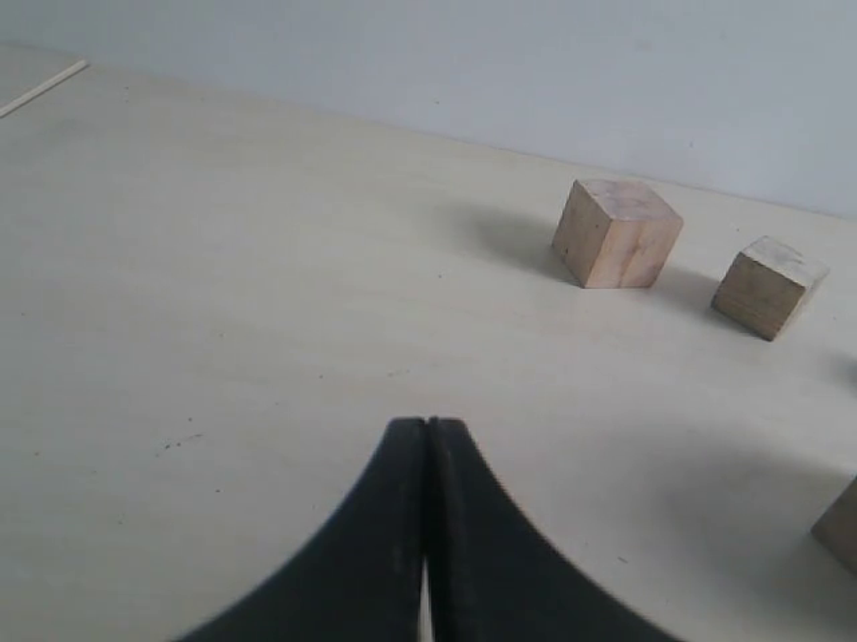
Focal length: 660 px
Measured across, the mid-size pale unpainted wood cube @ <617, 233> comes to 79 millimeters.
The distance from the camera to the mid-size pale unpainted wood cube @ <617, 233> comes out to 449 millimeters.
